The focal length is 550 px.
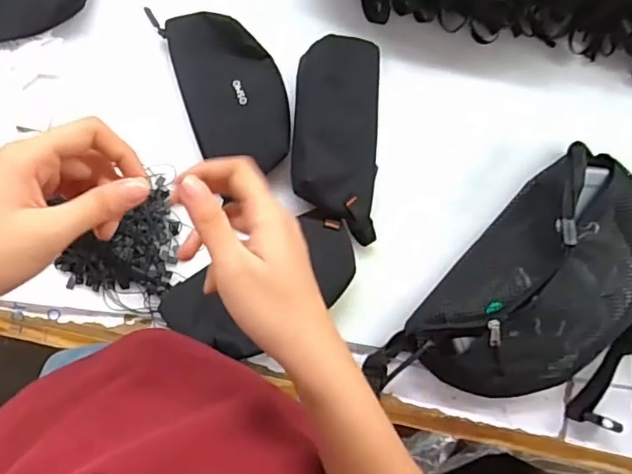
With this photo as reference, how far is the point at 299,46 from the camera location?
1.948ft

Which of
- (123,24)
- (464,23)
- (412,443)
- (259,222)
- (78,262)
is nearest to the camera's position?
(259,222)

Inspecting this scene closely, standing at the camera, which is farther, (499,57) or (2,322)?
(499,57)

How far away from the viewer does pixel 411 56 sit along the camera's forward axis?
0.623m

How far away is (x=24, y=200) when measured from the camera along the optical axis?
0.258m

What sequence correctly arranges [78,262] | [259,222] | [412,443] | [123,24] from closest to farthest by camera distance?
[259,222] → [78,262] → [123,24] → [412,443]

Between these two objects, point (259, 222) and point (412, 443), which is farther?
point (412, 443)

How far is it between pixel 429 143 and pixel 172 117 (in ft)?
0.941

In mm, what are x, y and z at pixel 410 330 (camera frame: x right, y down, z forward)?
(89, 89, 539)

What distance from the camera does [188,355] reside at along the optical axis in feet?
1.295

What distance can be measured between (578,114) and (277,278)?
1.522ft

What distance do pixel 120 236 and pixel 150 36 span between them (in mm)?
213

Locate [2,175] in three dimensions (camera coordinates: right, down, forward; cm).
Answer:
(-15.1, -2.9, 24.9)

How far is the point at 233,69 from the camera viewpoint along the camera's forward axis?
0.539 m

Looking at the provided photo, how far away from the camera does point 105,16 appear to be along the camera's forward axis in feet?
1.780

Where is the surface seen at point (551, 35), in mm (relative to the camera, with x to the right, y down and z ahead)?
(256, -222, 618)

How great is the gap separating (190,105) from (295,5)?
177mm

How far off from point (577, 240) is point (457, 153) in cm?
15.7

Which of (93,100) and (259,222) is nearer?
(259,222)

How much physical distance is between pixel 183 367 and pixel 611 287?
402mm

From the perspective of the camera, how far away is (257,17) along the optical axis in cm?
59.2

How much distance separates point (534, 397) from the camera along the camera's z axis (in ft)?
1.905

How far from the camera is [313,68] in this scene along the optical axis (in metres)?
0.535
